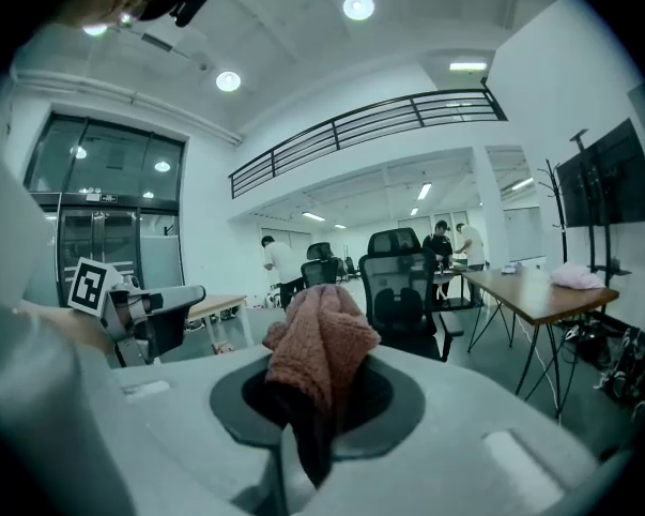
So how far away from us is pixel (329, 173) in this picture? Roughly 8.2 feet.
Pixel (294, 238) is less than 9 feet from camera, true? No.
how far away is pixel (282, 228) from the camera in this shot It's about 18.5 feet away.
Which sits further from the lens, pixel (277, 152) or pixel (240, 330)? The more distant is pixel (277, 152).
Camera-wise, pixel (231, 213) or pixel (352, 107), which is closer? Pixel (352, 107) is the nearer one.
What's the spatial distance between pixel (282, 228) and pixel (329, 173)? Close to 11.5 feet.
